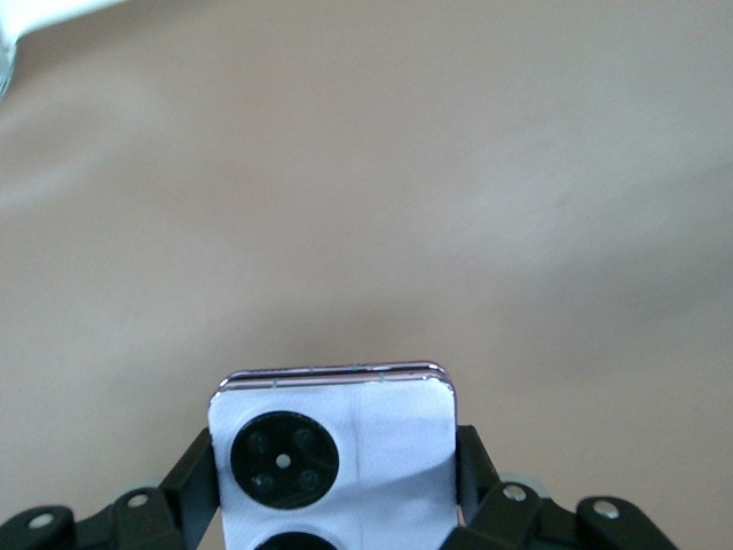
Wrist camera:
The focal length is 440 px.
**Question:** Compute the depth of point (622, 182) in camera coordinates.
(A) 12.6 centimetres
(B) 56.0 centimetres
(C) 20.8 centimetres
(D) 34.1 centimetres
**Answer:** D

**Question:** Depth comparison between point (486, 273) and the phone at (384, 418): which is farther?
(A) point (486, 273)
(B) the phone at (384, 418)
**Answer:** A

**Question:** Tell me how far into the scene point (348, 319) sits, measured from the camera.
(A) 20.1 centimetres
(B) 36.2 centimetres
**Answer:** B

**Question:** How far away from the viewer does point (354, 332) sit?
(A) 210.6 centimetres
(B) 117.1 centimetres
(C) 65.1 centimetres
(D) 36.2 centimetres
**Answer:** D

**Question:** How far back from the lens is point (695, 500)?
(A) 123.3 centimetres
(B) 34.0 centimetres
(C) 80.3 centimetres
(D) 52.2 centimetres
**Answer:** B

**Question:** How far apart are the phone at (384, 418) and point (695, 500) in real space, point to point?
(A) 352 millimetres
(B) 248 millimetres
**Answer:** A

